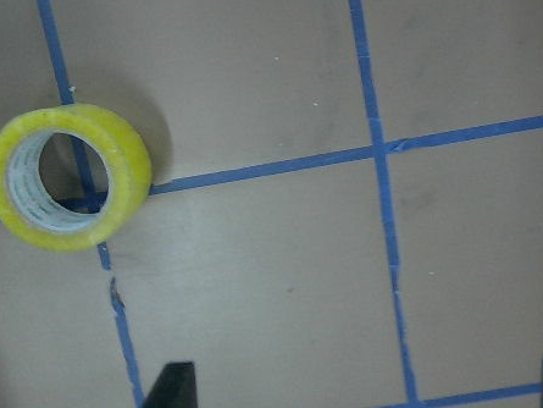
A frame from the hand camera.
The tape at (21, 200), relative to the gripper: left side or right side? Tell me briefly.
It's left for the tape.

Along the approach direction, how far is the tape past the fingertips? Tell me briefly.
Around 0.284m forward.

